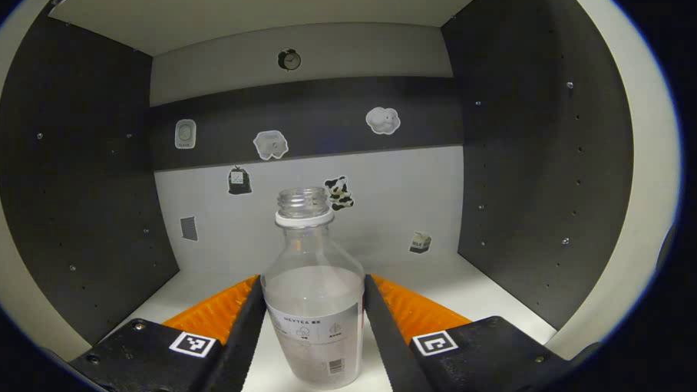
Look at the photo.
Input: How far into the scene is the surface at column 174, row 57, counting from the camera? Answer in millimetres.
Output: 250 mm.
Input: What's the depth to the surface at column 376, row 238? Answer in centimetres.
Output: 35.7 cm.
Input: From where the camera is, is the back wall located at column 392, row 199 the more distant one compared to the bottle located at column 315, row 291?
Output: Yes.
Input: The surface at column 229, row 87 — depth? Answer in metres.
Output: 0.277 m.
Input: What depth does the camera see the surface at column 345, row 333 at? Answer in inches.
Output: 5.0 in.
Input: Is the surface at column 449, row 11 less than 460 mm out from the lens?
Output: Yes.
